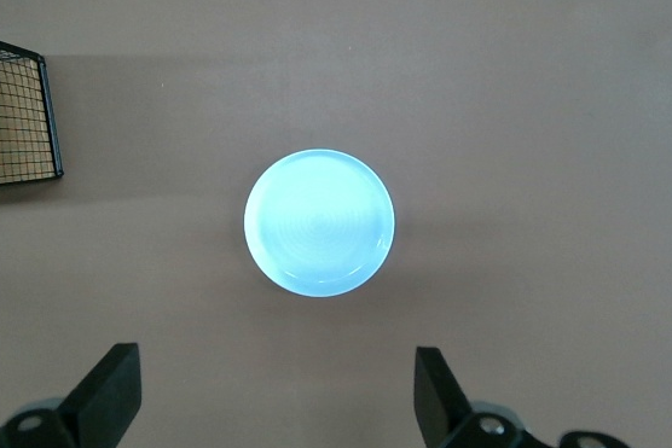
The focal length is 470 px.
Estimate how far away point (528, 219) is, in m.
0.584
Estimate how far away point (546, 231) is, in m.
0.585
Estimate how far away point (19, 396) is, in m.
0.635
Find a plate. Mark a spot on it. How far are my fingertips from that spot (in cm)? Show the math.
Where the fingertips would meet: at (282, 358), depth ~ 16.4 cm
Plate: at (319, 210), depth ~ 59.1 cm
Ahead = object depth - fingertip depth = 59.1 - 16.4 = 42.7 cm
Right of the fingertips ~ 1.8 cm
Down from the fingertips ~ -3.1 cm
Total distance = sqrt(ahead**2 + right**2 + down**2) = sqrt(42.7**2 + 1.8**2 + (-3.1)**2) = 42.9 cm
